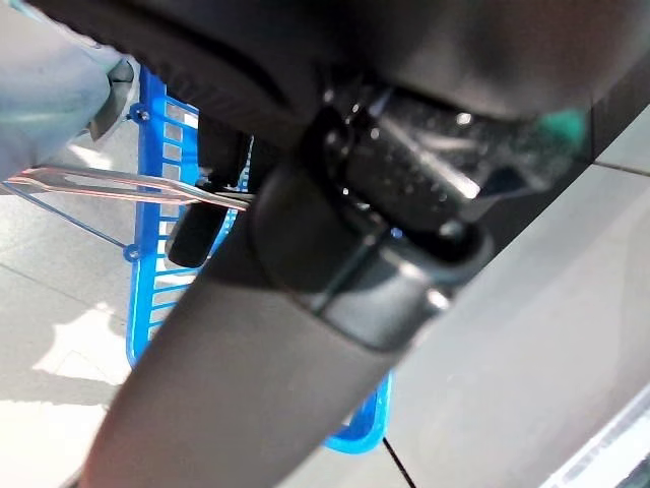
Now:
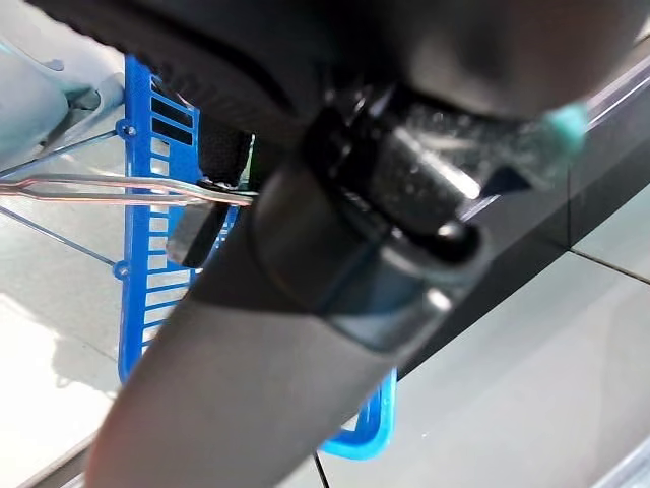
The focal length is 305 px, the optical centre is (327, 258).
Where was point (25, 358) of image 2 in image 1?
[68, 342]
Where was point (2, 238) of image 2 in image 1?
[19, 225]
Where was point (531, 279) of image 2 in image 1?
[556, 198]
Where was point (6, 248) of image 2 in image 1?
[25, 235]
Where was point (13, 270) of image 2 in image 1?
[37, 257]
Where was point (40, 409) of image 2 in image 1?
[91, 388]
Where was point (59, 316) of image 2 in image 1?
[92, 297]
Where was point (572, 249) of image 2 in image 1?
[595, 161]
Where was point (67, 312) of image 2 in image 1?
[99, 292]
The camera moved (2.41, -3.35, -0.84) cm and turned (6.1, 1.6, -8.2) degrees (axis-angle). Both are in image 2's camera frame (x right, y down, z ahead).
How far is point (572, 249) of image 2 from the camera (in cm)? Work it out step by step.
Match in image 1: (595, 161)
Lens distortion: small
With the camera's turn undone = (595, 161) rotated by (-6.1, -1.6, 8.2) degrees = (583, 234)
Shift in y = 234 − 249 = -15 px
Pixels from centre = 234 − 258 = -24 px
Depth = (focal length × move down − pixels from centre × move ahead) ÷ shift = (305 × (-3.35) − (-24) × (-0.84)) ÷ (-15) = (-1021.75 − 20.16) ÷ (-15) = -1041.91 ÷ (-15) = 69.5 cm
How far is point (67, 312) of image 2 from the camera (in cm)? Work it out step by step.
Match in image 1: (99, 292)
Lens distortion: small
With the camera's turn undone = (99, 292) rotated by (-6.1, -1.6, 8.2) degrees = (78, 291)
Shift in y = 291 − 312 = -21 px
Pixels from centre = 291 − 258 = 33 px
Depth = (focal length × move down − pixels from centre × move ahead) ÷ shift = (305 × (-3.35) − 33 × (-0.84)) ÷ (-21) = (-1021.75 − (-27.72)) ÷ (-21) = -994.03 ÷ (-21) = 47.3 cm
